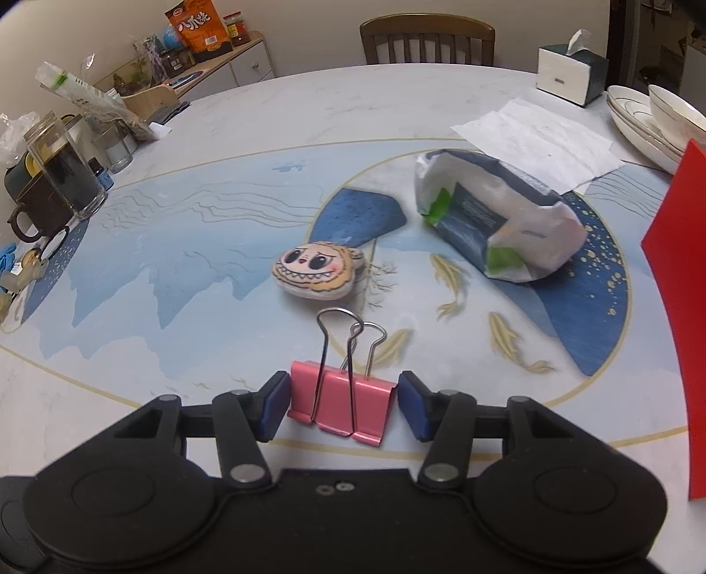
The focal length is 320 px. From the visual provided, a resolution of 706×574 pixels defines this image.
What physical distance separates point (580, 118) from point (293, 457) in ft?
1.633

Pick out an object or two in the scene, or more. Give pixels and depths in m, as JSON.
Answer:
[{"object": "toothy grin", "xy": [316, 276], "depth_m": 0.180}]

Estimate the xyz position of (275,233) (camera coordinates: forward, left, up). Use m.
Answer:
(0.257, 0.057, 0.055)

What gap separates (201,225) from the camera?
0.935 ft

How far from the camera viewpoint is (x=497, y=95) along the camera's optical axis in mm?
356

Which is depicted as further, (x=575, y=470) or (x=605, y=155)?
(x=605, y=155)

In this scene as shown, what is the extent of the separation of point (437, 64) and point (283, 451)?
1.985ft

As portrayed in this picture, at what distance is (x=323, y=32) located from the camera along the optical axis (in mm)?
878

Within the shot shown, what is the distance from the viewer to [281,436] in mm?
163

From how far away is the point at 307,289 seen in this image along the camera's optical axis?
0.597 ft

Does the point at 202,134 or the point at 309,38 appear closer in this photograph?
the point at 202,134

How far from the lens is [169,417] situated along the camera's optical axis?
75mm

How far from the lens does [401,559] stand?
37 mm

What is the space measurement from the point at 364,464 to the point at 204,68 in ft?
3.361

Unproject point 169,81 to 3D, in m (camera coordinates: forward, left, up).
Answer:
(0.748, 0.555, 0.693)

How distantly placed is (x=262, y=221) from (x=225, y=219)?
4.2 centimetres

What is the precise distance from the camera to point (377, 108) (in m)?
0.362
